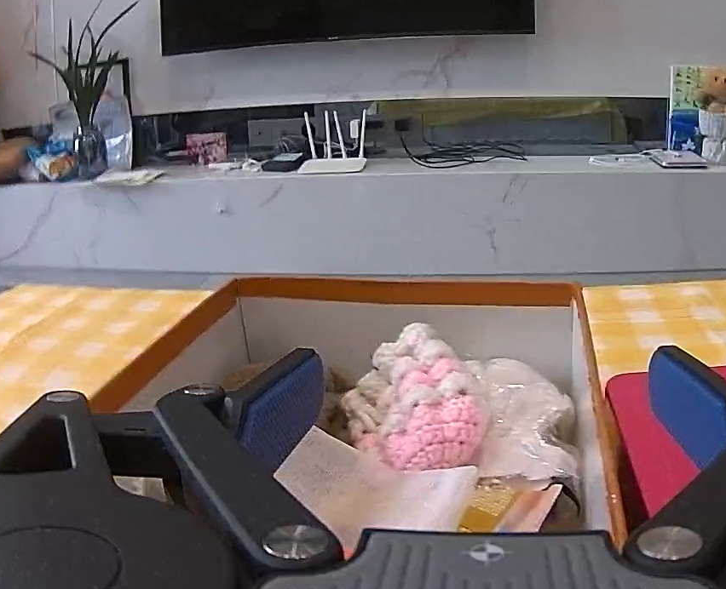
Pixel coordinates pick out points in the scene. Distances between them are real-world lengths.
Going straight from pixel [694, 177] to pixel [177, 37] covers 158 centimeters.
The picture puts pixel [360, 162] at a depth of 180 centimeters.
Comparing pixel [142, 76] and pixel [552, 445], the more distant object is pixel [142, 76].
